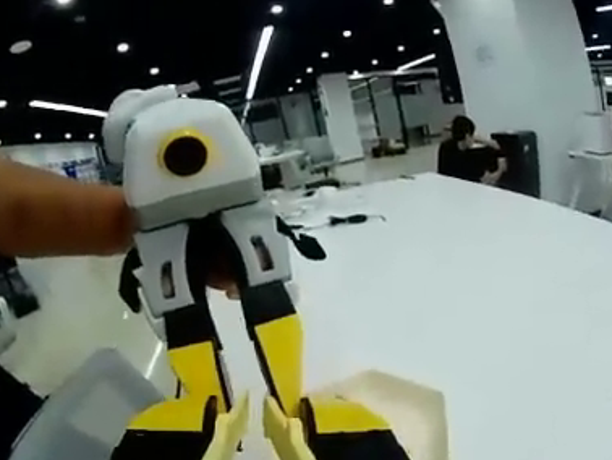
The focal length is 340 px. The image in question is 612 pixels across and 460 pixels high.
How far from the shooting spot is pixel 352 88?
5844 millimetres

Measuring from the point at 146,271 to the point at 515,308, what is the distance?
61.3 cm

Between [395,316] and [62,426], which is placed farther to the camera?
[395,316]

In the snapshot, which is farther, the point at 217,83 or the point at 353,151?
the point at 353,151

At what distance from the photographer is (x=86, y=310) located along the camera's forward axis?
9.424ft

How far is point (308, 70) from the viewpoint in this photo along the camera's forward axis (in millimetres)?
5702

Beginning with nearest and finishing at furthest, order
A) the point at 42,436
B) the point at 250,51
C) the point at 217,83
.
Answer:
the point at 42,436, the point at 250,51, the point at 217,83

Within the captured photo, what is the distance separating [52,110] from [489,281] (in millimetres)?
6000

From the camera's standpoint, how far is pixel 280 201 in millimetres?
1682

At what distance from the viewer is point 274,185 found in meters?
5.700

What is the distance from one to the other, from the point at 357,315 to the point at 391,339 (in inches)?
4.27

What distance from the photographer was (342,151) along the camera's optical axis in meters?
6.036

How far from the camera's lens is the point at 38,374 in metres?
1.830

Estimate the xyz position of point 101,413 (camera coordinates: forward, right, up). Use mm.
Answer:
(324, -248, -229)

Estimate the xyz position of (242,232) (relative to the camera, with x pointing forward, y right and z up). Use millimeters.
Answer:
(185, -35, -1)

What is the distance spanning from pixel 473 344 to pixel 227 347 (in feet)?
1.434

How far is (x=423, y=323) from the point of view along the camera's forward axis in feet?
1.871
